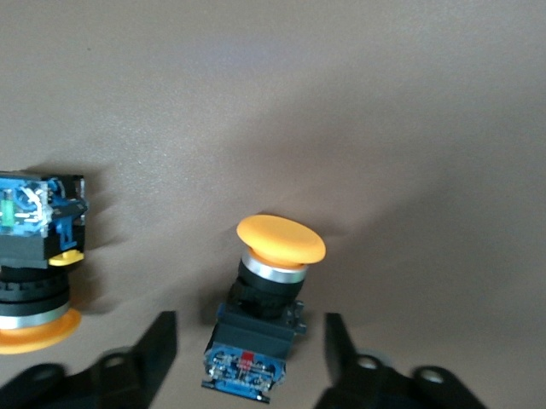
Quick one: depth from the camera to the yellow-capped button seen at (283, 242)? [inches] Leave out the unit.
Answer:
5.3
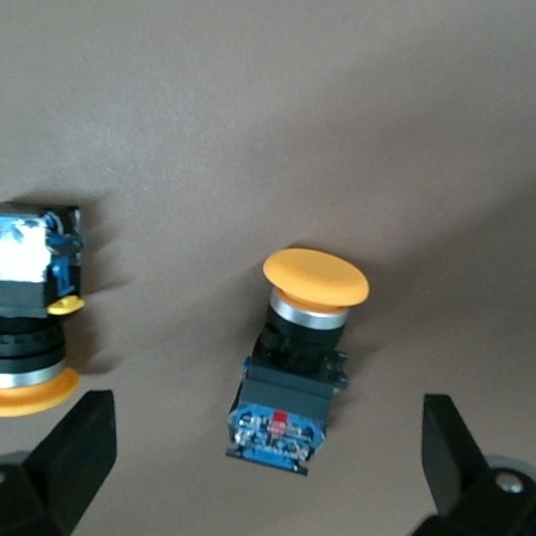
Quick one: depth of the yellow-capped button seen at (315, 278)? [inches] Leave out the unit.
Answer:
7.2
